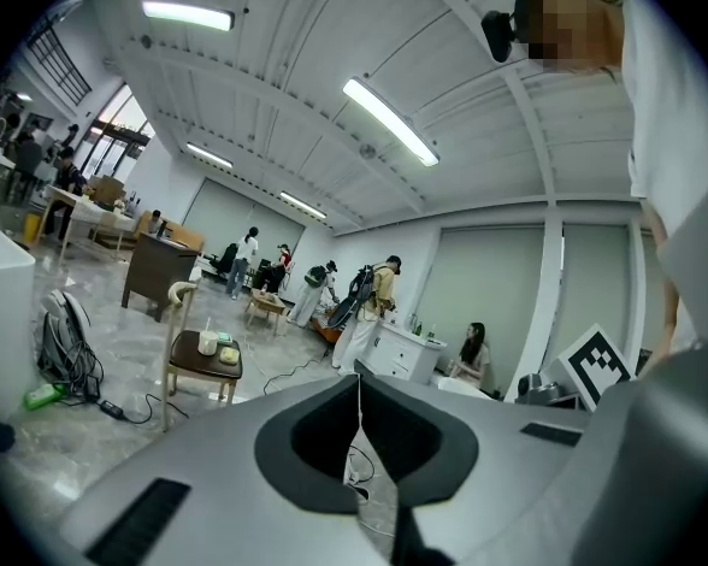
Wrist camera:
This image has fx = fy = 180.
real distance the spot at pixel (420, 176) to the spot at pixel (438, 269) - 1.41 meters
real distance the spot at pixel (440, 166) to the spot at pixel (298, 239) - 4.01 meters
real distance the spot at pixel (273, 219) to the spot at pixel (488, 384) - 5.55 meters
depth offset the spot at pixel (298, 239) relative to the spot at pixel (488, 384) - 3.42 meters
